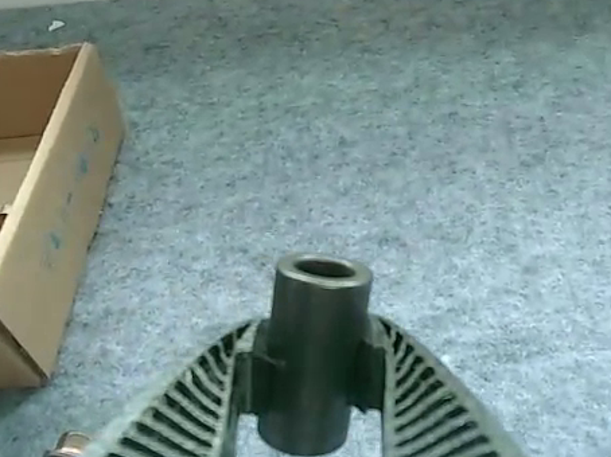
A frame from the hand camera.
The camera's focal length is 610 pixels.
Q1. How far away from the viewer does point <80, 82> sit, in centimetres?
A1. 28 centimetres.

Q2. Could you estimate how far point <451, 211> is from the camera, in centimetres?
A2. 27 centimetres.

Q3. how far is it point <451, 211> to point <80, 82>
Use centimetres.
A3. 18 centimetres.

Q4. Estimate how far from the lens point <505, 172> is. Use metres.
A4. 0.28 metres.

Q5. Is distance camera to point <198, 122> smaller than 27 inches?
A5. Yes.

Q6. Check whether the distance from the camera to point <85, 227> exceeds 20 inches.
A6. No.

